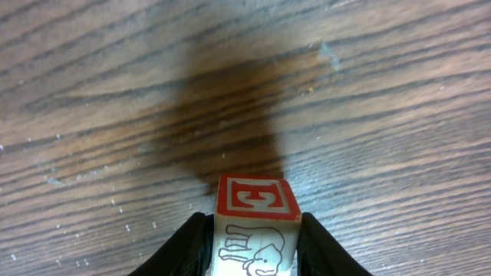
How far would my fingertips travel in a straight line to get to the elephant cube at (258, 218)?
1.4 centimeters
